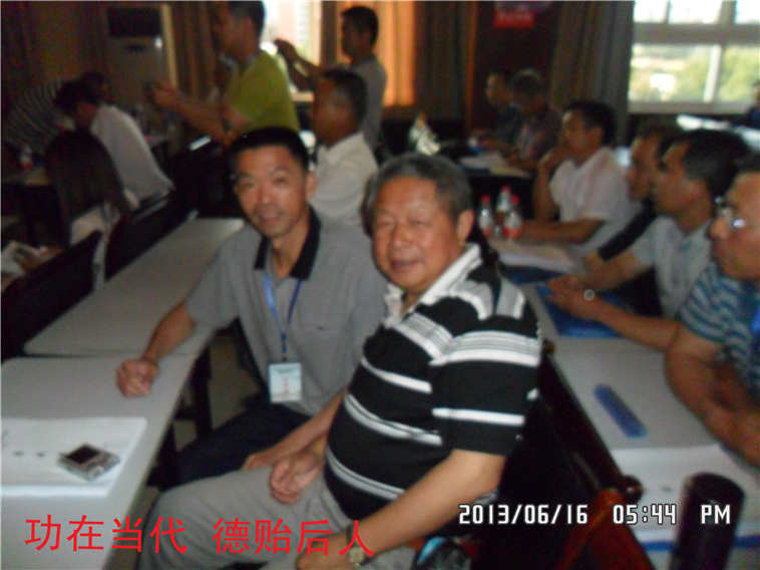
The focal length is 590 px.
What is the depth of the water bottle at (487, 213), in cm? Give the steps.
Opposite edges: (486, 194), (486, 237)
Actual size ≈ 17.5 cm
Size in the image = 237 − 194 = 43 px
Depth = focal length × actual size ÷ size in the image = 590 × 17.5 ÷ 43 = 240.1 cm
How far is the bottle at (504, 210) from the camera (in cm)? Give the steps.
Opposite edges: (508, 185), (500, 231)
Actual size ≈ 19.3 cm
Size in the image = √((508 − 500)² + (231 − 185)²) = 47 px
Depth = focal length × actual size ÷ size in the image = 590 × 19.3 ÷ 47 = 242.3 cm
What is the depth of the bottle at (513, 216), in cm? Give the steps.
Opposite edges: (516, 195), (508, 238)
Actual size ≈ 17.7 cm
Size in the image = √((516 − 508)² + (238 − 195)²) = 44 px
Depth = focal length × actual size ÷ size in the image = 590 × 17.7 ÷ 44 = 237.3 cm
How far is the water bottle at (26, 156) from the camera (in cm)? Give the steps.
Opposite edges: (26, 145), (26, 169)
Actual size ≈ 16.0 cm
Size in the image = 169 − 145 = 24 px
Depth = focal length × actual size ÷ size in the image = 590 × 16.0 ÷ 24 = 393.3 cm
